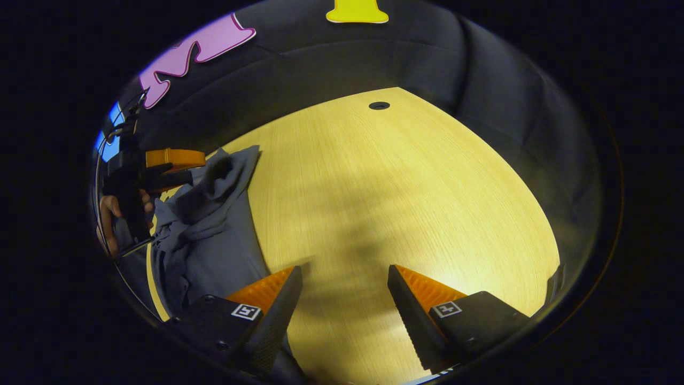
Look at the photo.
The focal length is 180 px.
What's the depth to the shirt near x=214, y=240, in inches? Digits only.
10.0
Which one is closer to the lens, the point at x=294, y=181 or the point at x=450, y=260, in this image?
point at x=450, y=260
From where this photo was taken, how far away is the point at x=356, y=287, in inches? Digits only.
6.9
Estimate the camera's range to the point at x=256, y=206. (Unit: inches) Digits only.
11.4
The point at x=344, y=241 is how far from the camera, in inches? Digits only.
8.5
